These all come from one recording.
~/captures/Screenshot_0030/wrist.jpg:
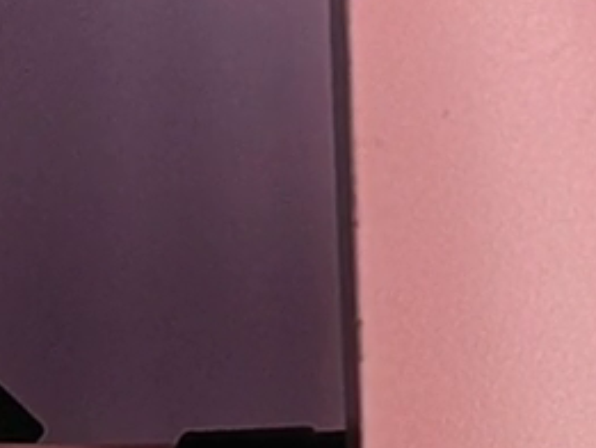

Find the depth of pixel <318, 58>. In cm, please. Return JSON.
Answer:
{"value_cm": 61.4}
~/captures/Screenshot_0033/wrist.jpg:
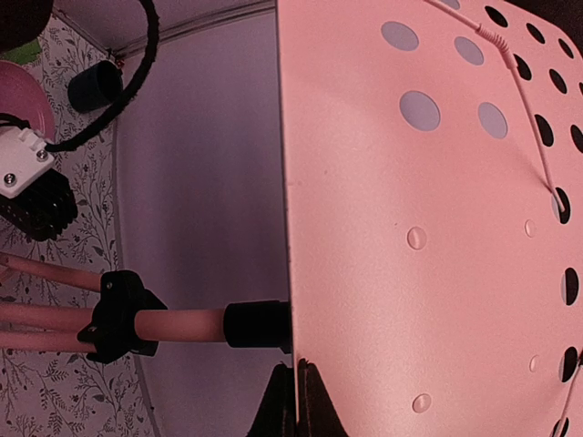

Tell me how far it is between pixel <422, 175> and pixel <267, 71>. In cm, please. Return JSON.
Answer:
{"value_cm": 58.8}
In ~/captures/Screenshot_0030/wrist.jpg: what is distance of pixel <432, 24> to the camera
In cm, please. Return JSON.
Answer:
{"value_cm": 10.9}
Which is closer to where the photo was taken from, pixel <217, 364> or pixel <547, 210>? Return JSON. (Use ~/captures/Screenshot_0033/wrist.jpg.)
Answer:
{"value": "pixel <547, 210>"}
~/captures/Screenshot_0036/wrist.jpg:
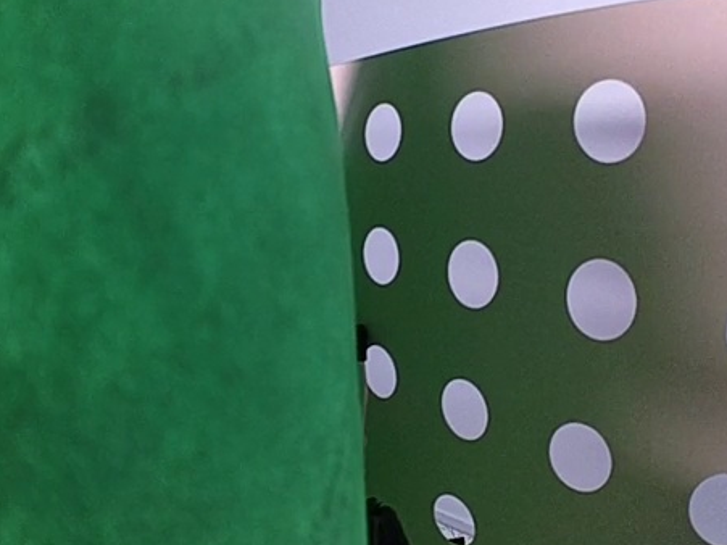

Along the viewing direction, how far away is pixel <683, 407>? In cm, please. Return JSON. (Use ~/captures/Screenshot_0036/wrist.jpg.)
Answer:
{"value_cm": 11.6}
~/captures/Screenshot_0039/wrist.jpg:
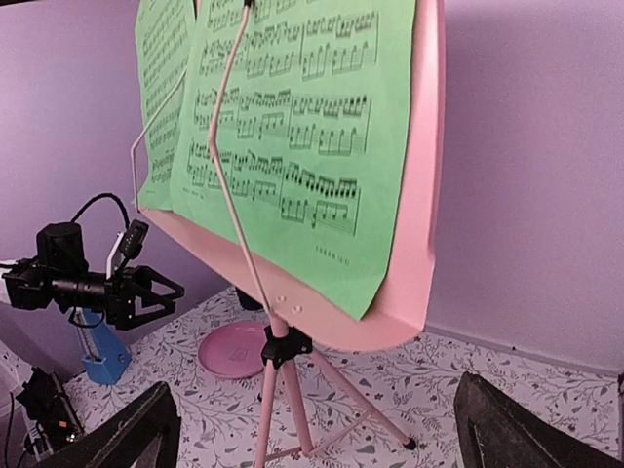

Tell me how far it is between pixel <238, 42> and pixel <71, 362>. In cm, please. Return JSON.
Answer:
{"value_cm": 94.1}
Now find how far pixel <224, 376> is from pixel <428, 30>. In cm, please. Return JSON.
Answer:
{"value_cm": 71.2}
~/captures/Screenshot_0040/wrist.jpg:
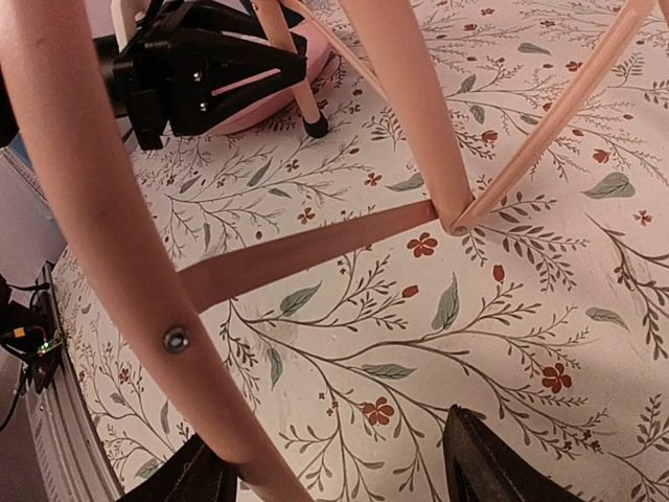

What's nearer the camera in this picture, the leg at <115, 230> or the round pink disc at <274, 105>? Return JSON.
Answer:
{"value": "leg"}
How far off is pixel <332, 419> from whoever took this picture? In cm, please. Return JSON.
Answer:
{"value_cm": 17.3}
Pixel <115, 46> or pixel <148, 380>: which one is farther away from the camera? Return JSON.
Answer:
{"value": "pixel <148, 380>"}
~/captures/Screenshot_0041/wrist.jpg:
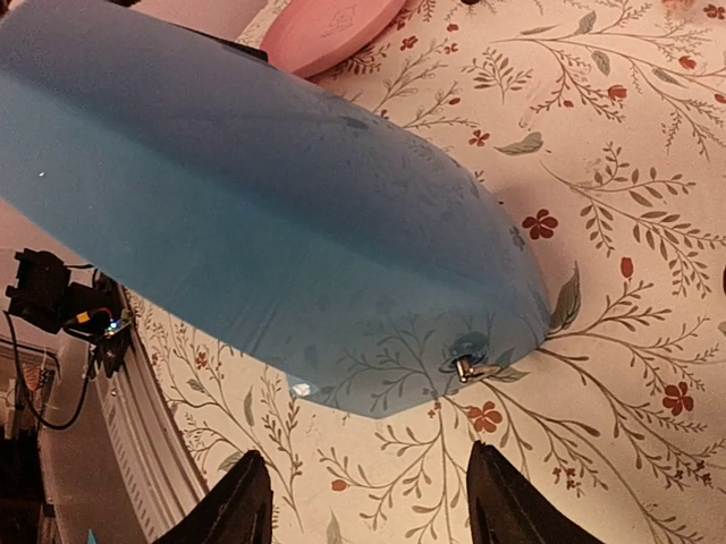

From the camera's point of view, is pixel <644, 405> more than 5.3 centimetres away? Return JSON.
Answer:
{"value": true}
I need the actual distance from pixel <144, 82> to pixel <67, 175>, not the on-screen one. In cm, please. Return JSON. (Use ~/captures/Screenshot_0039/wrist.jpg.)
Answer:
{"value_cm": 47.9}
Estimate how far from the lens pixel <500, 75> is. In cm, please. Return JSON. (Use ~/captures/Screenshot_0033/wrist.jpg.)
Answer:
{"value_cm": 14.0}
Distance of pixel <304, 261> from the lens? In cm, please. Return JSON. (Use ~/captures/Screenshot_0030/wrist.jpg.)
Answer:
{"value_cm": 59.6}
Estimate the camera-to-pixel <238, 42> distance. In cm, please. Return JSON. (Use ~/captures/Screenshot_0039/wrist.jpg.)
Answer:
{"value_cm": 18.7}
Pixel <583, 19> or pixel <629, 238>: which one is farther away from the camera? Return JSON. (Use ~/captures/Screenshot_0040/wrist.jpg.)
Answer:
{"value": "pixel <583, 19>"}
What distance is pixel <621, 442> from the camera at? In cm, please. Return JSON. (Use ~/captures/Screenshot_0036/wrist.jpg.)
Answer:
{"value_cm": 12.9}
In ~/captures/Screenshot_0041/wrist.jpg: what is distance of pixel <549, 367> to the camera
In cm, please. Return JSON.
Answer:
{"value_cm": 15.4}
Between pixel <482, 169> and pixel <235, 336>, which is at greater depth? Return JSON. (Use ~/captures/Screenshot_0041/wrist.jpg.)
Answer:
{"value": "pixel <482, 169>"}
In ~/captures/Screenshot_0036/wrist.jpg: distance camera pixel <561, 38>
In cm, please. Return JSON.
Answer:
{"value_cm": 12.8}
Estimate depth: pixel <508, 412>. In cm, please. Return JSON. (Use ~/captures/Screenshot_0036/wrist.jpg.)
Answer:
{"value_cm": 15.4}
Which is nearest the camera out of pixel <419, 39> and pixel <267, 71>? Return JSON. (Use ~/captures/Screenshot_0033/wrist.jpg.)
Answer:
{"value": "pixel <419, 39>"}
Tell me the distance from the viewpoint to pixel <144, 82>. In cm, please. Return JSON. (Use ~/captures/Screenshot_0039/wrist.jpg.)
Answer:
{"value_cm": 36.8}
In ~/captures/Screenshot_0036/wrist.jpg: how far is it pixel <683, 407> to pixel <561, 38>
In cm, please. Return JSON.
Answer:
{"value_cm": 9.8}
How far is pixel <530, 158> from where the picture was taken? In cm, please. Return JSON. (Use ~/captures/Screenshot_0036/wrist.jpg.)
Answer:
{"value_cm": 14.0}
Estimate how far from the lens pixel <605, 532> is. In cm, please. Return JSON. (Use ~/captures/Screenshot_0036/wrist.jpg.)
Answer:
{"value_cm": 13.3}
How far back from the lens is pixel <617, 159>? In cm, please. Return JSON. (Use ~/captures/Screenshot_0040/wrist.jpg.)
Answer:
{"value_cm": 16.7}
